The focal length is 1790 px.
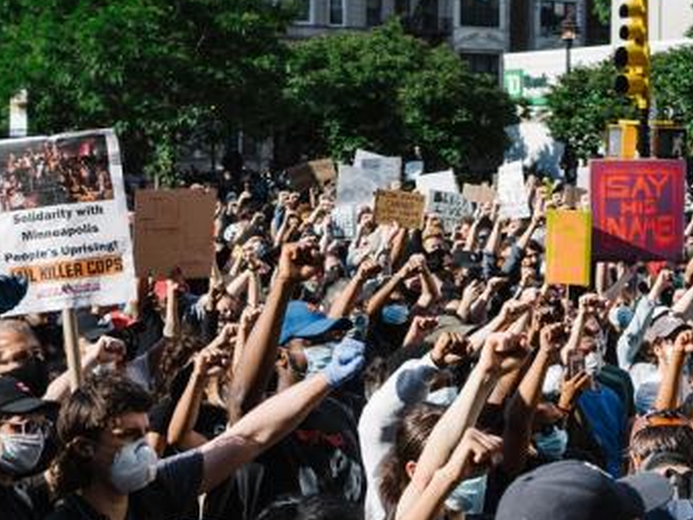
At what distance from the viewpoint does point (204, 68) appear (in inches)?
1926

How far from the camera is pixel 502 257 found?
1623 centimetres

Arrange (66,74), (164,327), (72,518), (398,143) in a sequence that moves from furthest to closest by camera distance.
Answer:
1. (398,143)
2. (66,74)
3. (164,327)
4. (72,518)

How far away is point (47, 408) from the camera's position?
600cm

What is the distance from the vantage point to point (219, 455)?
568cm

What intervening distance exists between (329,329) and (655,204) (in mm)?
4639

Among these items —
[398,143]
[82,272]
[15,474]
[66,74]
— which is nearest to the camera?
[15,474]

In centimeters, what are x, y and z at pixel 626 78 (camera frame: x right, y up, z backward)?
(283, 184, -1798)

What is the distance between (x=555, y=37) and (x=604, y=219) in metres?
65.8

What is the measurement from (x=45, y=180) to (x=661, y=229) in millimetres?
5382

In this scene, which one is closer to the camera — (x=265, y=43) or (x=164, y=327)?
(x=164, y=327)

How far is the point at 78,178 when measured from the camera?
340 inches

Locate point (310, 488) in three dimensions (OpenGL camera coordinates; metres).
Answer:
(-0.13, -0.86, -6.72)

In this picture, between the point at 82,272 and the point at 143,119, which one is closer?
the point at 82,272

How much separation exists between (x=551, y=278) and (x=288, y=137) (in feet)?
167

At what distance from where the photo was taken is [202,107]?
4956cm

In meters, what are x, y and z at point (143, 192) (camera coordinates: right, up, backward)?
(-1.22, 0.40, -10.94)

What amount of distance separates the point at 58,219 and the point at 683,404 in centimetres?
316

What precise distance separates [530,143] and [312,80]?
8594 mm

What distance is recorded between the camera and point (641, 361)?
9926mm

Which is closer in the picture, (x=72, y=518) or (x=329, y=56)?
(x=72, y=518)

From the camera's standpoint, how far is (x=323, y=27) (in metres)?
76.5

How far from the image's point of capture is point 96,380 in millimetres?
5229
